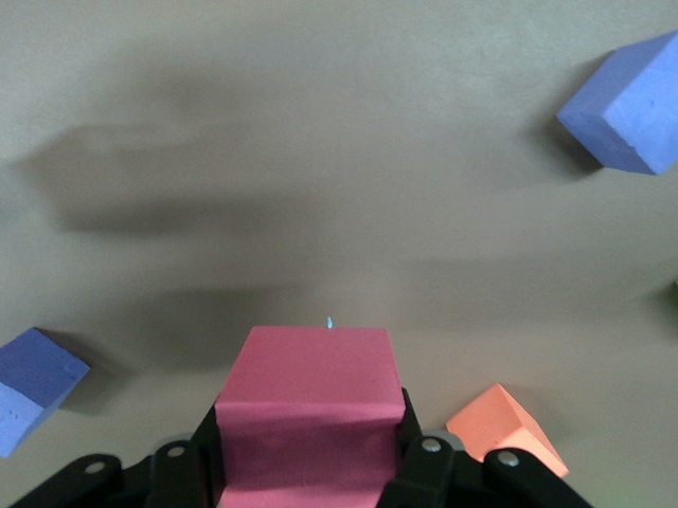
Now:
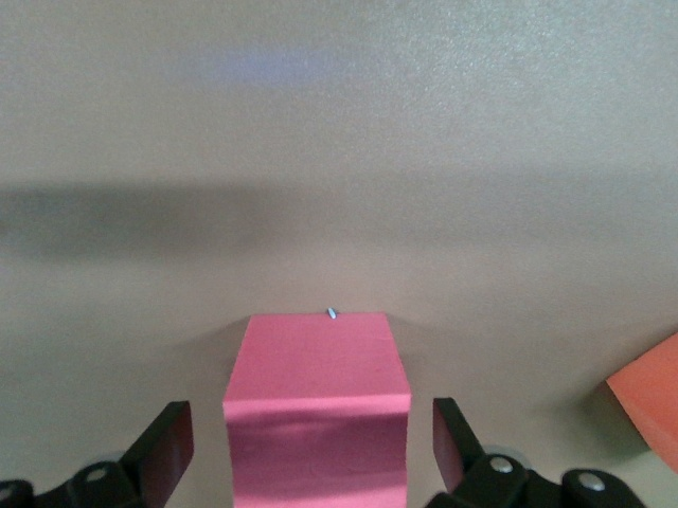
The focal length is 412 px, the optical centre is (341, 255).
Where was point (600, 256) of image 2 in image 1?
[425, 363]
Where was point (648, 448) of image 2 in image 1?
hidden
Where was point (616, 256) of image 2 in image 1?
[434, 362]
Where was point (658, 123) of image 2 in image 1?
[437, 302]
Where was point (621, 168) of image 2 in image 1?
[424, 323]
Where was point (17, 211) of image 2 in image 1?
[150, 366]
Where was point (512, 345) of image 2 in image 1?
hidden
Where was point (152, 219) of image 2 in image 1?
[207, 365]
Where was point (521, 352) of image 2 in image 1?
hidden
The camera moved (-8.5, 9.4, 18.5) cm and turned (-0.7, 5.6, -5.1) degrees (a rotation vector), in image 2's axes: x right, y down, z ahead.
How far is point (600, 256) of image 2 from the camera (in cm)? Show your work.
Match in image 1: (425, 363)
Lens distortion: small
With the camera's turn undone = (425, 363) rotated by (0.7, -5.6, 5.1) degrees = (374, 361)
Parallax in x = 374 - 600 = -226 px
Pixels from centre = 374 - 341 = 33 px
Depth = (focal length · move right - pixels from centre · move ahead) / parallax = (412 · (-8.5) - 33 · 18.5) / (-226) = (-3502 - 610.5) / (-226) = -4112.5 / (-226) = 18.2 cm
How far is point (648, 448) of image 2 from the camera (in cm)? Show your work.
Match in image 1: hidden, so can't triangulate
Estimated depth ≈ 21.5 cm
